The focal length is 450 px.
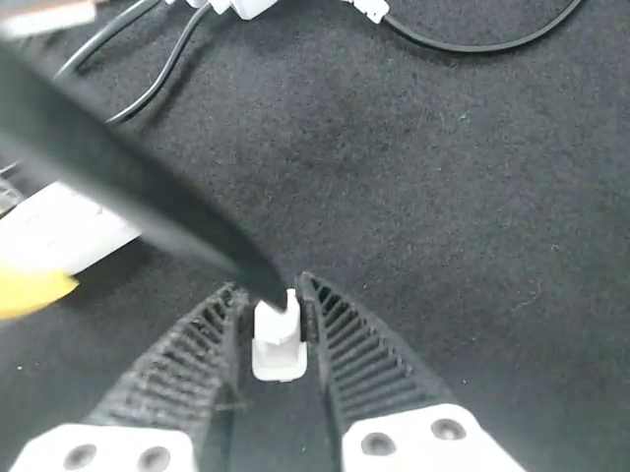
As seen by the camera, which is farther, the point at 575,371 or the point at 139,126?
the point at 139,126

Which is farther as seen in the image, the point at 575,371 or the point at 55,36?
the point at 55,36

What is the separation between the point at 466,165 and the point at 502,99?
0.03m

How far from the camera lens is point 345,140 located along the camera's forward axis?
7.25 inches

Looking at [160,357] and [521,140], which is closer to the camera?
[160,357]

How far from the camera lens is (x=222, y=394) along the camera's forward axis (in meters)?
0.09

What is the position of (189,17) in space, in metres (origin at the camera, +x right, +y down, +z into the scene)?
(-0.053, -0.094, 0.200)

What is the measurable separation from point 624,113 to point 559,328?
0.299 feet

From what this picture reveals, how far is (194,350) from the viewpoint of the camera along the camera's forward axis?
96 mm

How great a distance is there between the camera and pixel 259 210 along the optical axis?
180 mm

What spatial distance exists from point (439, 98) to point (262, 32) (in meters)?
0.08

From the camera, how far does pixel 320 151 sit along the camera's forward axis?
184mm

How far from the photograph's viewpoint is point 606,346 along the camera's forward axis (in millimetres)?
162

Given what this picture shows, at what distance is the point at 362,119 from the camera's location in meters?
0.18

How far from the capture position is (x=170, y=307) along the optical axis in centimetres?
17.5

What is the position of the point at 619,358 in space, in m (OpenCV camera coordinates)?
(0.112, 0.047, 0.161)

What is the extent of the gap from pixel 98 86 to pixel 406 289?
6.15 inches

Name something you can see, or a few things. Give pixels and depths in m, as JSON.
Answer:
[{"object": "small white plug", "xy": [277, 348], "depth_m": 0.119}]
